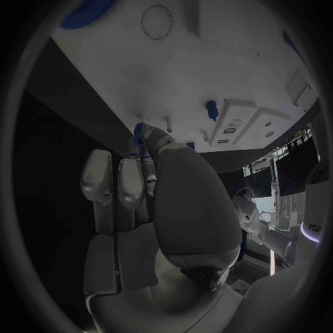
From the camera's viewpoint, the closer of the point at column 240, row 143 and the point at column 105, row 109 is the point at column 105, row 109.
The camera sees the board at column 194, row 77 at a depth of 0.078m.
Between the small blue peg at column 211, row 107 and the point at column 156, row 117, the lens is nearest to the small blue peg at column 211, row 107.
